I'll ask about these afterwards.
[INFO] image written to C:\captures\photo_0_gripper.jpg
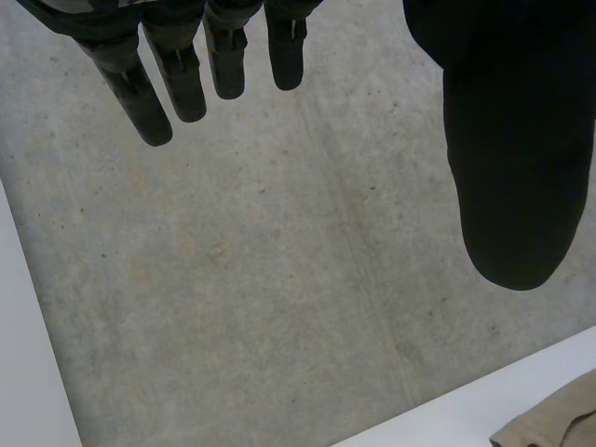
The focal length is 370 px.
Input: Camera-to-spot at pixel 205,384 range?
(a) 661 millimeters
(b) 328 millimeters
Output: a
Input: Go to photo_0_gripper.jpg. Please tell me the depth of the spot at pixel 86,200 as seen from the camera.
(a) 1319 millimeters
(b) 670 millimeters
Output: b
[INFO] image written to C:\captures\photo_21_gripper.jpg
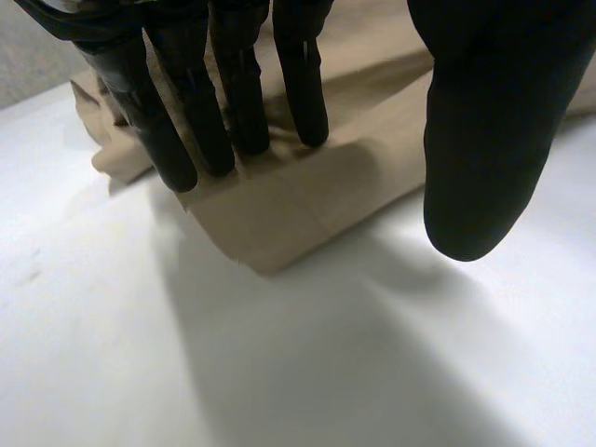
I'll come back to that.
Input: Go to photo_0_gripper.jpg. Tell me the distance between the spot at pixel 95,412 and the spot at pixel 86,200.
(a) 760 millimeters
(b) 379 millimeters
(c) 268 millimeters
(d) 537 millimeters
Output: b
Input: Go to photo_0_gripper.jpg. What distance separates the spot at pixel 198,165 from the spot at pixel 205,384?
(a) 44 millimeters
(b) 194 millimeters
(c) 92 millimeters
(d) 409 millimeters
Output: d
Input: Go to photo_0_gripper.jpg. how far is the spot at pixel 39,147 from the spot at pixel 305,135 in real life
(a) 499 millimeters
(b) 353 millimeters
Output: a
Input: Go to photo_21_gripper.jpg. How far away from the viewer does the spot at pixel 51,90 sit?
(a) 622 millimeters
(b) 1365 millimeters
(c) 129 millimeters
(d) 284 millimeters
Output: a
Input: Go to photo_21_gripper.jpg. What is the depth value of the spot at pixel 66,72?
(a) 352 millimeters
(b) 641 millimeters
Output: b
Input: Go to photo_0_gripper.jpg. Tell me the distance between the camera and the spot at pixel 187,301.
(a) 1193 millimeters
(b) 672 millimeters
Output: b
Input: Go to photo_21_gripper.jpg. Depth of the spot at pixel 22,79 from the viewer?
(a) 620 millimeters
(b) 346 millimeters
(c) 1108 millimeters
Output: a
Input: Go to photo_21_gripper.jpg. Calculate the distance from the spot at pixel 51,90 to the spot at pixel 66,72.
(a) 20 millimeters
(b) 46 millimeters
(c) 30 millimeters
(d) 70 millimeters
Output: b
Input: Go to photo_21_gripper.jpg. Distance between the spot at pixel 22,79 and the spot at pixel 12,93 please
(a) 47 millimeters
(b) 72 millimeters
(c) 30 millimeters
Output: c
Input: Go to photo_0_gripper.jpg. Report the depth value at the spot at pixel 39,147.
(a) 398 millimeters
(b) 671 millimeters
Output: b
